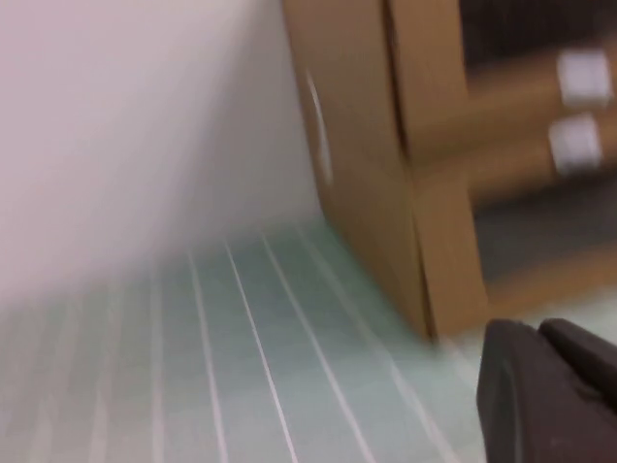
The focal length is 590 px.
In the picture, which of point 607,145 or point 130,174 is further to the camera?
point 130,174

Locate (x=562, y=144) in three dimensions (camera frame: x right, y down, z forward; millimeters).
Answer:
(180, -62, 424)

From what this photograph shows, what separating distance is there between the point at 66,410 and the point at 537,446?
486 mm

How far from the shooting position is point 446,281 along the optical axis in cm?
45.9

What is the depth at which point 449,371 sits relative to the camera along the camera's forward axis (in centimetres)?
44.6

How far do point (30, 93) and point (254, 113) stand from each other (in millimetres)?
238

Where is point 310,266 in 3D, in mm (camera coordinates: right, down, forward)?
(3, 38, 641)

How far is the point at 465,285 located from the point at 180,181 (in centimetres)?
37.3

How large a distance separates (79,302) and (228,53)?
32.6 cm

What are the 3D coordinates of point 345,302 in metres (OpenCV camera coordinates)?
(0.036, 0.068, 0.559)

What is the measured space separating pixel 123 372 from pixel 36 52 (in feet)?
1.114

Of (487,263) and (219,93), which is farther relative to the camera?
(219,93)

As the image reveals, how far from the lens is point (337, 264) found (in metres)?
0.632

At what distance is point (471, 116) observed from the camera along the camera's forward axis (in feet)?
1.297

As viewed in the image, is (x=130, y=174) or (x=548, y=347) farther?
(x=130, y=174)

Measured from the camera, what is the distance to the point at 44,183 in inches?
25.90

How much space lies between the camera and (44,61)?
61.2 centimetres

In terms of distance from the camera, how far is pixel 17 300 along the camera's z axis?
27.43 inches

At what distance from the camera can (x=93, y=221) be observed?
2.253ft

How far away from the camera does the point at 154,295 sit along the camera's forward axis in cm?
64.8

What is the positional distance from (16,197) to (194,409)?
35.2 centimetres

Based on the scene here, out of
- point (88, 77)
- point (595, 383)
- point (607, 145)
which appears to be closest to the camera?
point (595, 383)

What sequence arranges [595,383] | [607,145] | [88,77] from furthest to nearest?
[88,77]
[607,145]
[595,383]
